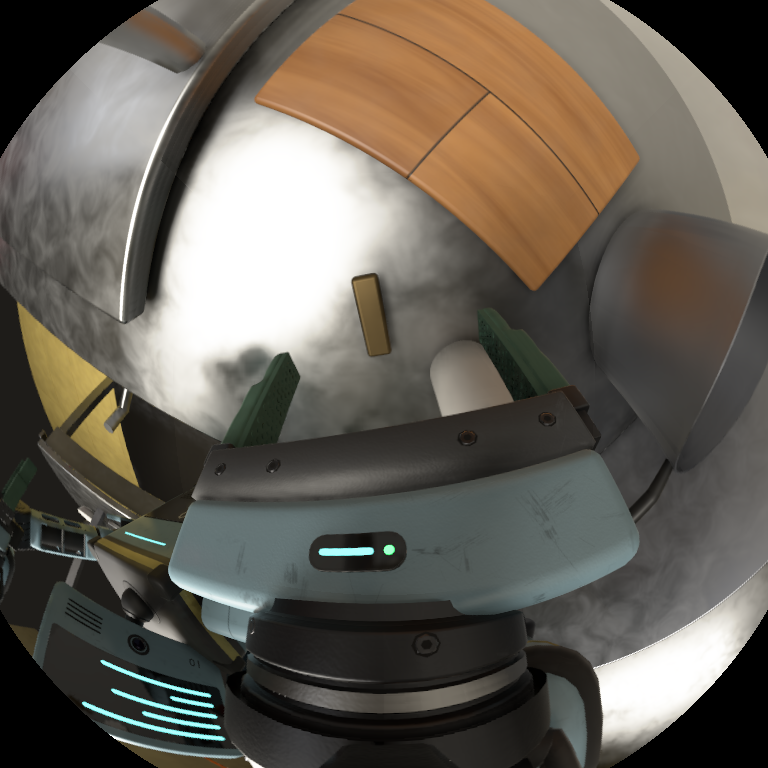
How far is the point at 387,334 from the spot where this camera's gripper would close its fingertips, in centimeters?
9.8

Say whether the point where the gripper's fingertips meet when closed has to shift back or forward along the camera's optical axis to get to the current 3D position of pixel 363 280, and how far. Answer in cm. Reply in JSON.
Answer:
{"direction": "forward", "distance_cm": 6.5}

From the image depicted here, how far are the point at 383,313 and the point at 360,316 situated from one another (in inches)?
0.82

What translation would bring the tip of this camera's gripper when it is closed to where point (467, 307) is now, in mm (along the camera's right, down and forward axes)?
(82, -51, 93)

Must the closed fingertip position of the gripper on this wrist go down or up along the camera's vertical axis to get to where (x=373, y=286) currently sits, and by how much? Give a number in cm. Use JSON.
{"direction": "up", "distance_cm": 6.1}

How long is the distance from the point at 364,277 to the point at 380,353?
75 mm

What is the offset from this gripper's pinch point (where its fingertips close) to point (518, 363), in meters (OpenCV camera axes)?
(0.053, 0.015, -0.056)

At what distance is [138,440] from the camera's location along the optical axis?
127.9 cm

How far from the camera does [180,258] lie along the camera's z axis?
19.7 centimetres

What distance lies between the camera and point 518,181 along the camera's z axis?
163 mm

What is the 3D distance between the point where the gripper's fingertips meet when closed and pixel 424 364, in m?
0.136

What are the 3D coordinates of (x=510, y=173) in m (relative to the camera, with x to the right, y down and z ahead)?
(0.107, -0.177, 0.159)

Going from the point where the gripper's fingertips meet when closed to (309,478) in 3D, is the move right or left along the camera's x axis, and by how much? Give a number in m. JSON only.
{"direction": "left", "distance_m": 0.017}

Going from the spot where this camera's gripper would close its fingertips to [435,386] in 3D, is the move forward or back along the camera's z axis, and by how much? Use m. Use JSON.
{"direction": "forward", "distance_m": 0.103}

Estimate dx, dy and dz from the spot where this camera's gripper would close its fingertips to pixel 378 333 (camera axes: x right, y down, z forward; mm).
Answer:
(-4, -24, 93)

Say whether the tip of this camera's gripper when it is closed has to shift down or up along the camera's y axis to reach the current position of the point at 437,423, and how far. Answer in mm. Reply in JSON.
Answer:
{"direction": "down", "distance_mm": 32}

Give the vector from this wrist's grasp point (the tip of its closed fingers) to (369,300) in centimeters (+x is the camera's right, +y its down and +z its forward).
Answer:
(-1.2, -5.0, 7.5)

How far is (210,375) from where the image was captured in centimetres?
27.8

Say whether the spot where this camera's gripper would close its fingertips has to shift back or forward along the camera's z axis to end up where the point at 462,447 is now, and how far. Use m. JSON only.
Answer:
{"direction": "back", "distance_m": 0.094}
